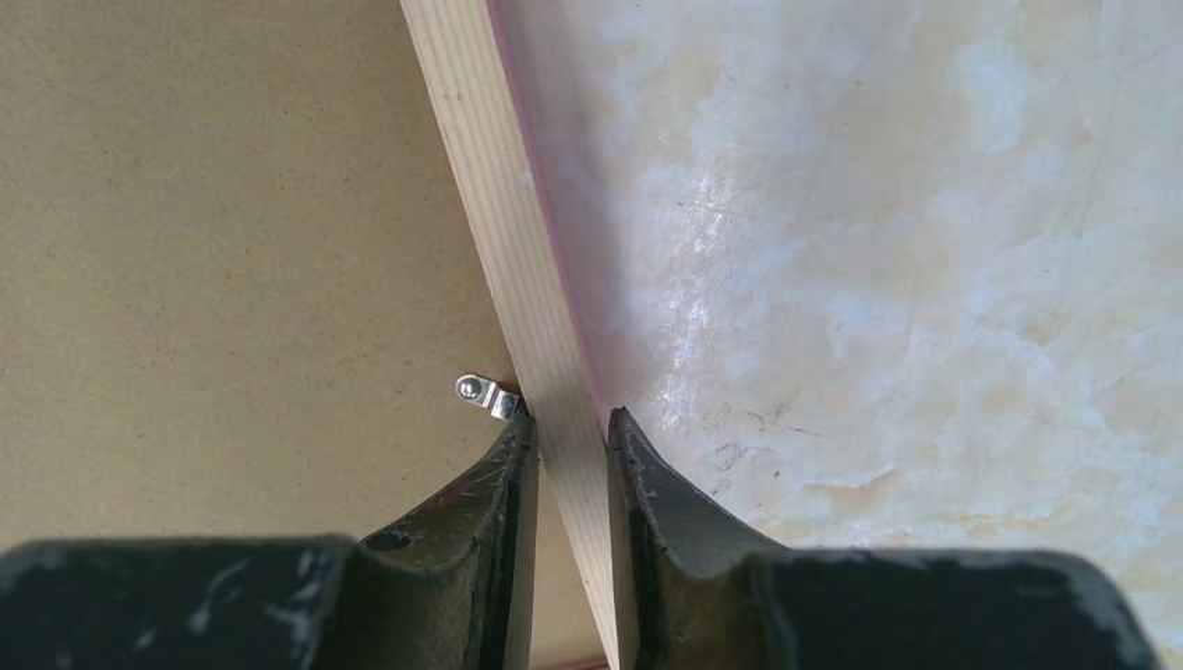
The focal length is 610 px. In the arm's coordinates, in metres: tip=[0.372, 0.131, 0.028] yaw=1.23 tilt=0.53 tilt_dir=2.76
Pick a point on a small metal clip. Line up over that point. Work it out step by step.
Small metal clip: pixel (479, 390)
Where the gripper would land: (575, 414)
Gap right in the image: about -0.025 m
Gap up in the image: about 0.004 m
Image right, in the arm's axes = (cos(yaw), sin(yaw)) = (cos(1.23), sin(1.23)) = (0.334, 0.942)
Image up, in the arm's axes = (-sin(yaw), cos(yaw)) = (-0.942, 0.334)
Move = gap right * image right + gap up * image up = -0.025 * (0.334, 0.942) + 0.004 * (-0.942, 0.334) = (-0.012, -0.022) m
New position = tip + move = (0.372, 0.131) + (-0.012, -0.022) = (0.360, 0.109) m
Length of the move = sqrt((-0.012)^2 + (-0.022)^2) = 0.025 m
Lined up to begin with (within 0.02 m)? 0.025 >= 0.02, so no
